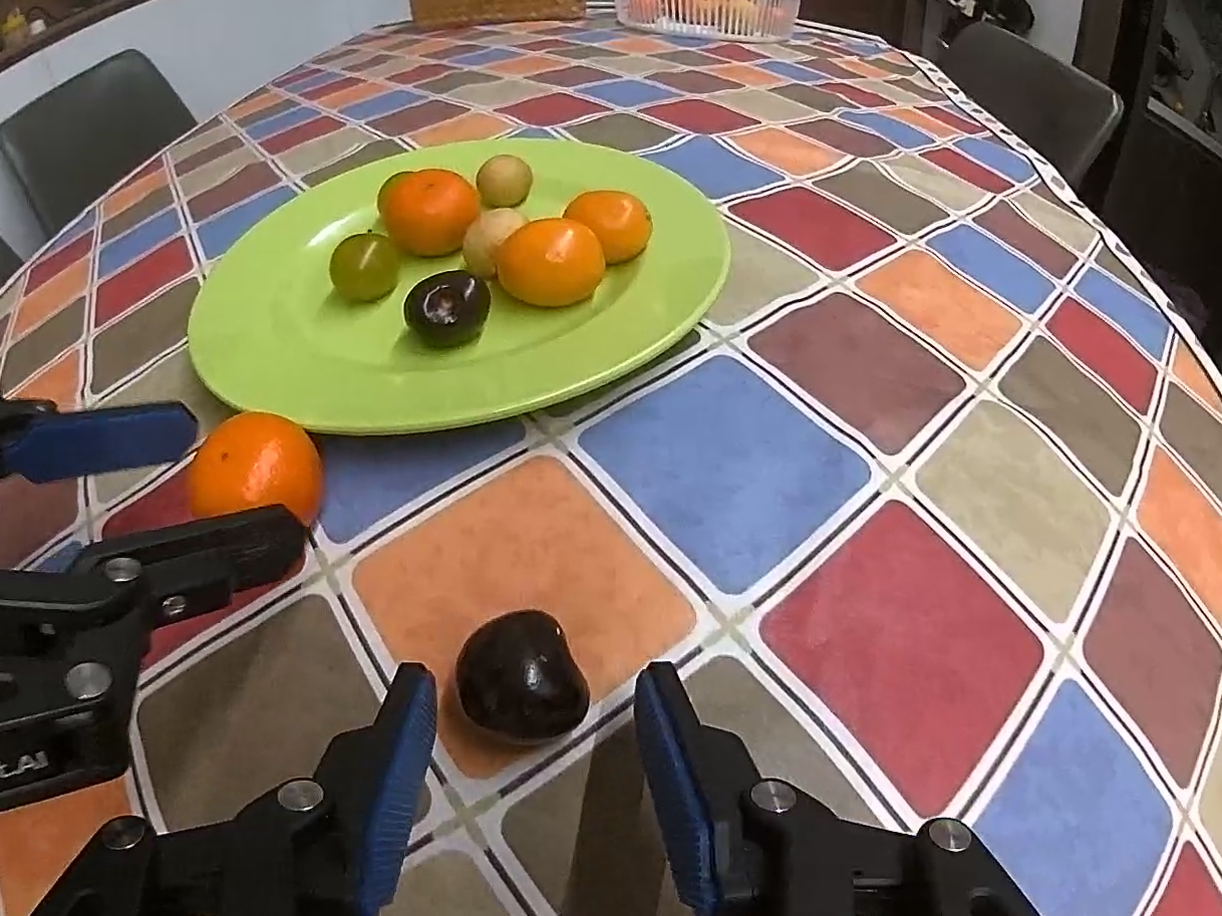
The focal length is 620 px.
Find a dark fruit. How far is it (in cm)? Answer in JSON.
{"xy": [523, 687], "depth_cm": 12.0}
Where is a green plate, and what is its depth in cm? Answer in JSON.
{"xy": [277, 343], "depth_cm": 21.4}
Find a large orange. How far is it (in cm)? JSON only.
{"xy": [427, 207], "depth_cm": 22.6}
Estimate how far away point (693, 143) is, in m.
0.327
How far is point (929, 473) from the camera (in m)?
0.169
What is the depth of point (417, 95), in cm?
44.8
